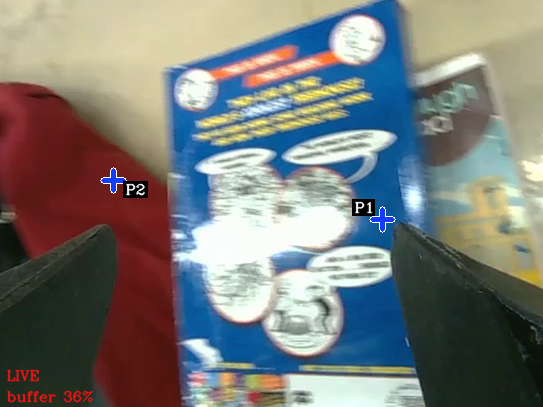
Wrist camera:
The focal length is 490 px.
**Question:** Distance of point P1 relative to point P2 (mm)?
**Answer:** 196 mm

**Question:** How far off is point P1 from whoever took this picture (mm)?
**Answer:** 208 mm

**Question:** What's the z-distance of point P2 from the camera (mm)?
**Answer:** 326 mm

